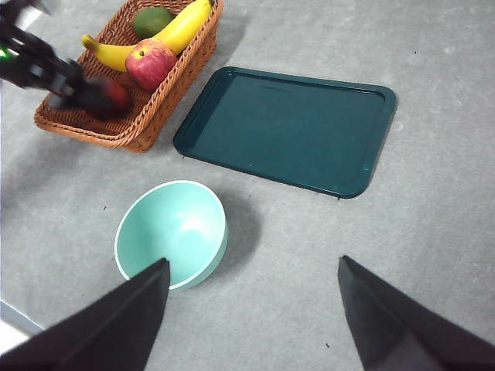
Considering only straight-line distance, is the teal bowl located at column 175, row 223 more than 690 mm from the gripper's fingertips? Answer in JSON.
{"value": false}
With fingertips that can travel 200 mm in a straight line, would the gripper manage to reach the dark tray located at column 302, row 131? Answer in JSON.
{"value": false}
